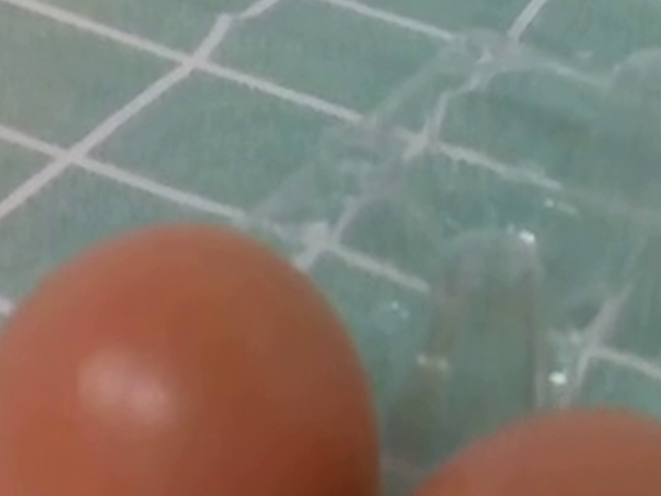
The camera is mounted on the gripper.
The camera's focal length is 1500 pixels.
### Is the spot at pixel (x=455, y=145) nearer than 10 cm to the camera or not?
No

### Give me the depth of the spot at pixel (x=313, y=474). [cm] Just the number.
15.1

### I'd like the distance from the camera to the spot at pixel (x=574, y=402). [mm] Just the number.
223

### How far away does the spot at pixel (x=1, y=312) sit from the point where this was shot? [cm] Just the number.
22.7

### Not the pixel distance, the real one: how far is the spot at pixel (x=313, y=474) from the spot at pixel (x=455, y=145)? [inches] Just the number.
5.3

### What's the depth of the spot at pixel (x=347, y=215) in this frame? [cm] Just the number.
25.6

